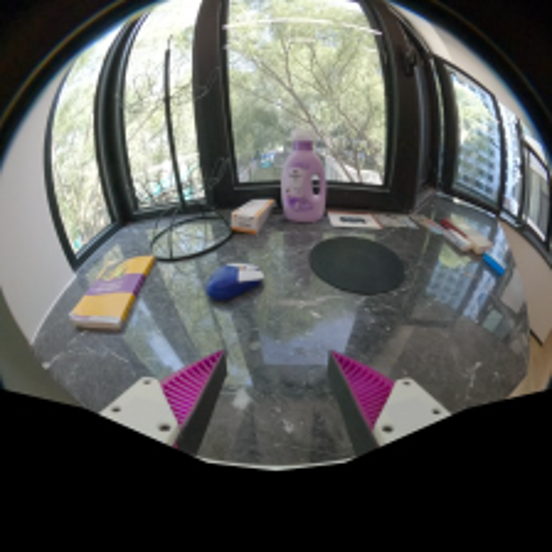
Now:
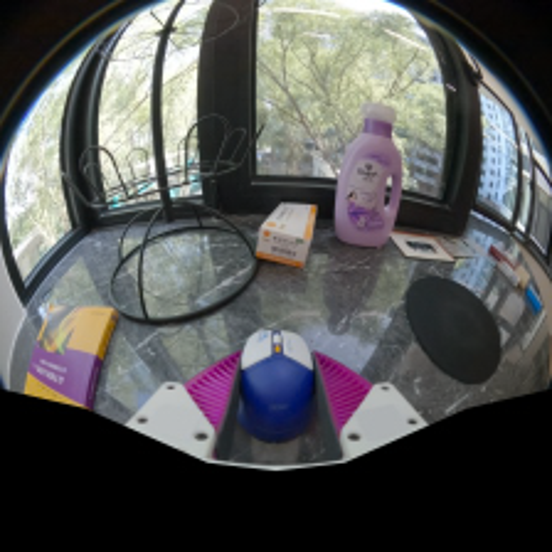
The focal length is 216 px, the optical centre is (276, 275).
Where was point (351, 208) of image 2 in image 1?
[289, 198]
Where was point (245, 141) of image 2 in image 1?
[224, 165]
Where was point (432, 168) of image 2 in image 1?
[372, 161]
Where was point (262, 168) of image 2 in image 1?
[242, 178]
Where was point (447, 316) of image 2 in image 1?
[344, 256]
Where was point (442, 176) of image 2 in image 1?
[383, 166]
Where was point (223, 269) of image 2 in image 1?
[213, 237]
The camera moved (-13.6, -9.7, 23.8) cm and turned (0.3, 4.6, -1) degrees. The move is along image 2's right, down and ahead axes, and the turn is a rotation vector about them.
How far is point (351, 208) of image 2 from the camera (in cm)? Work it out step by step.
Same point in image 1: (289, 198)
Lens distortion: too large to triangulate
Depth: about 34.6 cm
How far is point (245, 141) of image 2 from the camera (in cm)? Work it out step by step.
Same point in image 1: (224, 165)
Lens distortion: too large to triangulate
Depth: about 36.4 cm
